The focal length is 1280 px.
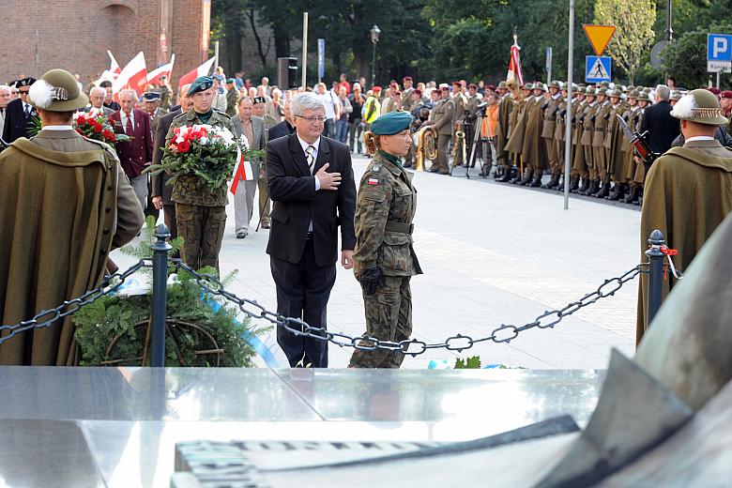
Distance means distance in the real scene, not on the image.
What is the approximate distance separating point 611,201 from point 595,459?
67.7 feet

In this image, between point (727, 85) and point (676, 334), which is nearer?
point (676, 334)

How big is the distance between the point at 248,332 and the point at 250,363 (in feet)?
0.55

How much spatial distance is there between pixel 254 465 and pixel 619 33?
118 ft

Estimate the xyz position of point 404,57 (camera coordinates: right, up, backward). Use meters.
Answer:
(1.97, 9.68, -66.62)

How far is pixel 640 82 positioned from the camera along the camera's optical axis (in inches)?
1758

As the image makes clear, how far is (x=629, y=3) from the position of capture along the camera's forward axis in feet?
124

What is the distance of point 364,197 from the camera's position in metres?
7.52

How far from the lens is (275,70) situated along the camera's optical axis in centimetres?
7256

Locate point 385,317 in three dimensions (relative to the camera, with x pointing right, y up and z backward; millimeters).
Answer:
(113, -434, -7547)

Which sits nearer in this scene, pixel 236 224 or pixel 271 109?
pixel 236 224

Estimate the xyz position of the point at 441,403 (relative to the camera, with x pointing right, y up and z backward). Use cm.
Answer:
(35, -74, -594)

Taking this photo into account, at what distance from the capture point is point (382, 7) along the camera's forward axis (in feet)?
218

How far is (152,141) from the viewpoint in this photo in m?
15.1

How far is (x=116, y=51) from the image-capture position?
4847 centimetres

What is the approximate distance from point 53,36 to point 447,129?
2339 centimetres

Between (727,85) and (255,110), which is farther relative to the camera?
(727,85)

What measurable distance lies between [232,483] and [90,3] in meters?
47.2

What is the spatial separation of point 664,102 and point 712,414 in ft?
58.2

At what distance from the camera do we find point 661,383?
2.79 meters

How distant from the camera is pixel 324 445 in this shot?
365cm

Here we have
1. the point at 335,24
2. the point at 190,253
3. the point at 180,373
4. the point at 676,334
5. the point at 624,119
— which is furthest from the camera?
the point at 335,24

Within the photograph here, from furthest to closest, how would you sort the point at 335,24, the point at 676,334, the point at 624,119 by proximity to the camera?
the point at 335,24 → the point at 624,119 → the point at 676,334
